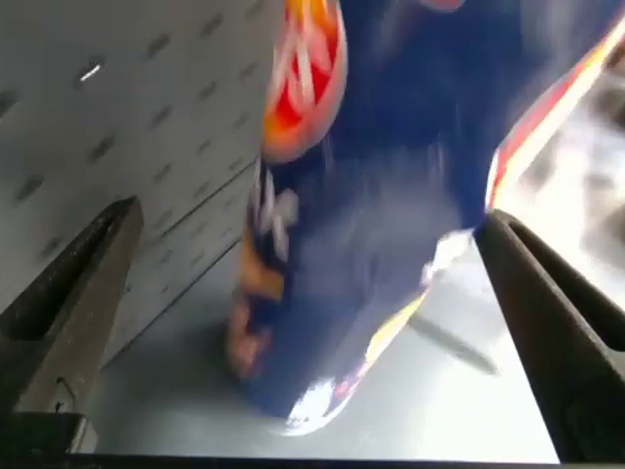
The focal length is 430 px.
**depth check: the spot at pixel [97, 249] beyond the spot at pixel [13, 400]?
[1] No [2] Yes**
2

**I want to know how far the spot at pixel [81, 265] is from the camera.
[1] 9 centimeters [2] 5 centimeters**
1

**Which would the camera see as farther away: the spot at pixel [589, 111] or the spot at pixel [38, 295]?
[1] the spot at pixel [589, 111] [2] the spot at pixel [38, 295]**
1

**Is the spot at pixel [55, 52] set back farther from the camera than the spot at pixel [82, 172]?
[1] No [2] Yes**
1

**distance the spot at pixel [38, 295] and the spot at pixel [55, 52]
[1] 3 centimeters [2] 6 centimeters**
2

